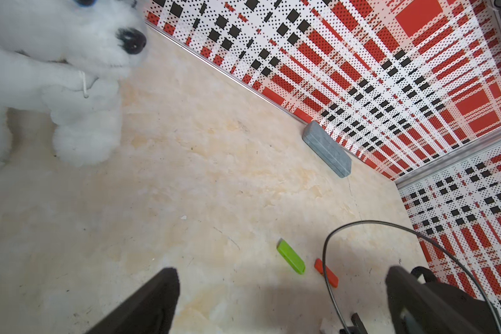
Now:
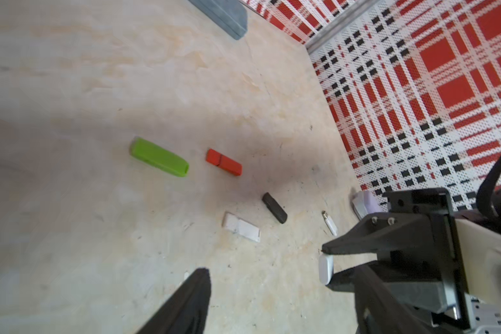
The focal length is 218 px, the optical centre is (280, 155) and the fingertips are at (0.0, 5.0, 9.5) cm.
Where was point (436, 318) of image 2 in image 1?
out of view
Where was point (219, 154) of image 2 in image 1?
[323, 264]
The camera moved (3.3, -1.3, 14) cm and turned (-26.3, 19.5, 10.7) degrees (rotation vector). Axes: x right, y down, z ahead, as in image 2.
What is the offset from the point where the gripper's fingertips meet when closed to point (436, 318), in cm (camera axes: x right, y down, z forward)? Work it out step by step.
In image 1: out of view, so can't triangulate
Depth ~ 17.0 cm
Right of the camera ~ 12.2 cm
Down from the camera ~ 12.0 cm
From the fingertips = (right, down, depth) - fingertips = (12.2, 12.0, 17.0) - (0.0, 5.0, 9.5) = (12.2, 7.0, 7.5) cm
Between the fingers? no
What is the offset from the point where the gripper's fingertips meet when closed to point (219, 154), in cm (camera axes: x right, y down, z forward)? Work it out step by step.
In image 1: (323, 264)
Lens distortion: small
Corrected for the turn = (323, 264) rotated by (26.3, -19.5, -10.7) degrees = (255, 153)
Disparity in x = 255 - 219 = 36 px
Pixels from centre = 255 - 280 = -25 px
Depth = (focal length * move right - pixels from centre * move ahead) / disparity = (218 * 3.3 - (-25) * 14) / 36 = (719.4 - (-350)) / 36 = 1069.4 / 36 = 29.7 cm
Right of the camera ~ -8.5 cm
Down from the camera ~ -0.1 cm
From the fingertips = (right, down, depth) - fingertips = (-8.5, -0.1, 29.7) - (0.0, 5.0, 9.5) = (-8.5, -5.1, 20.2) cm
Between the fingers? no
